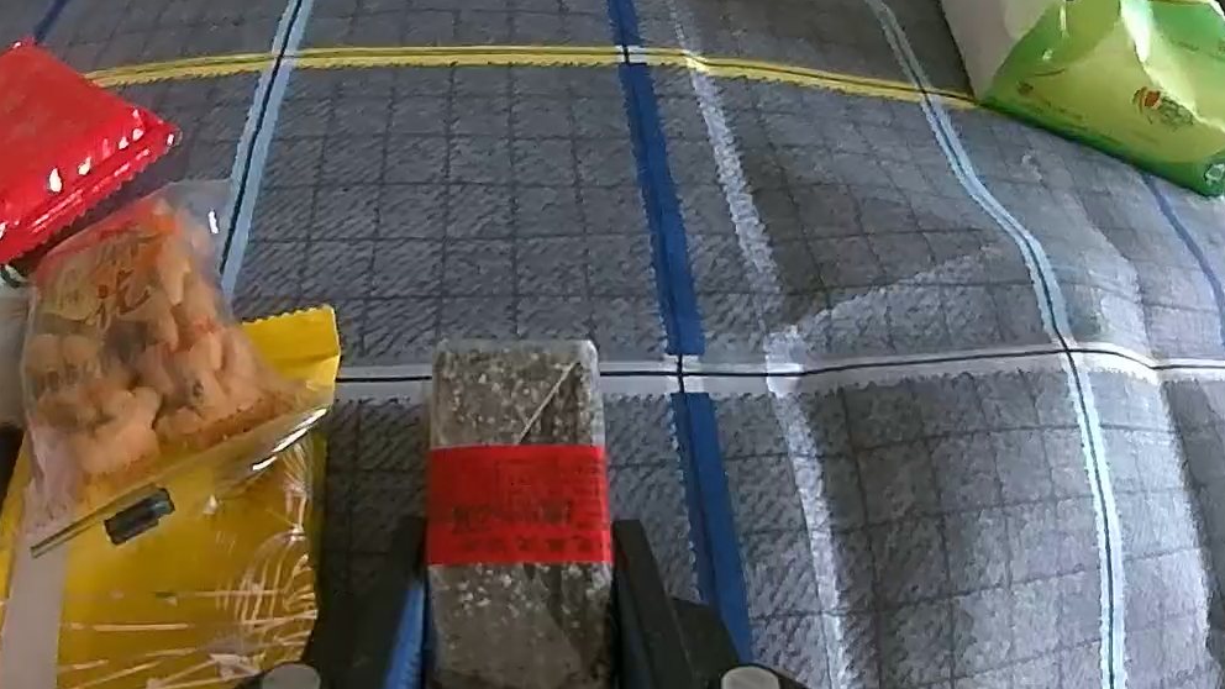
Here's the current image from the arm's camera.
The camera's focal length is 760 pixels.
**Starting from the middle of the photo, should the arm slide right or left to avoid the red packet @ <33, 143>?**
Right

**If the camera pans steadily, which direction, right or left, makes the yellow packet @ <205, 601> drop out of view soonest?**
Right

**If a printer prints this photo starting from its top edge, which of the red packet @ <33, 143> or the yellow packet @ <205, 601> gets printed first?**
The red packet

